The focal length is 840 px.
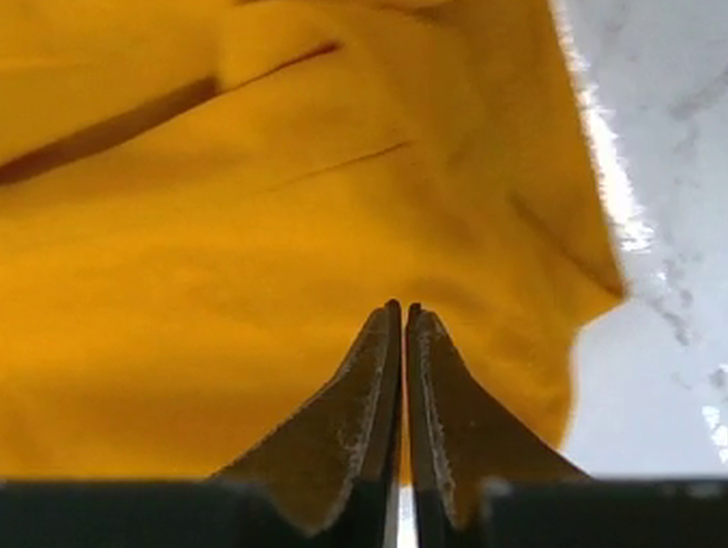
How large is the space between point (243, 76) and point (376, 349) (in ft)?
0.214

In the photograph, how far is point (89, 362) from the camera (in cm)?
18.8

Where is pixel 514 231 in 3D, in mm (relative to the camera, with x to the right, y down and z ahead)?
(30, -9, 165)

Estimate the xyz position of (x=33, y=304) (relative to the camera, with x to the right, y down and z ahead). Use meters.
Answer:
(-0.070, 0.006, 0.182)

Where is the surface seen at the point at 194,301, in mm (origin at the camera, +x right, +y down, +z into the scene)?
(-35, 6, 180)

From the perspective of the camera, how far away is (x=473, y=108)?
0.158m

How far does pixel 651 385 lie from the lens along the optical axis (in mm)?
195

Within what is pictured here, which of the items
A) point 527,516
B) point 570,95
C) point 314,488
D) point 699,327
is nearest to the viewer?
point 527,516

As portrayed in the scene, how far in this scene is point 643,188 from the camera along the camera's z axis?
0.174 m

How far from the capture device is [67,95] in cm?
16.5

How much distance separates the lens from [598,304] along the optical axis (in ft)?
0.589

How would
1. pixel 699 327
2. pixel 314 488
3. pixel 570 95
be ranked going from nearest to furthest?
pixel 314 488, pixel 570 95, pixel 699 327

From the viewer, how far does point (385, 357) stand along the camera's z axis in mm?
120

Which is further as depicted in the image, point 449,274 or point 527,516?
point 449,274

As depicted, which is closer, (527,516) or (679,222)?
(527,516)

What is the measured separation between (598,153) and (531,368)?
0.047 meters

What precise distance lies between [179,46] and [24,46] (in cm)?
3.0

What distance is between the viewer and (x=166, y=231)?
0.558 ft

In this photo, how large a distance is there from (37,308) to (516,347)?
101 millimetres

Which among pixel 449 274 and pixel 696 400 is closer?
pixel 449 274

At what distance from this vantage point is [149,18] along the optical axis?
6.22 inches

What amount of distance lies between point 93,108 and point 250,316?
53 mm

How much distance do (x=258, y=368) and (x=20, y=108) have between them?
0.236 feet
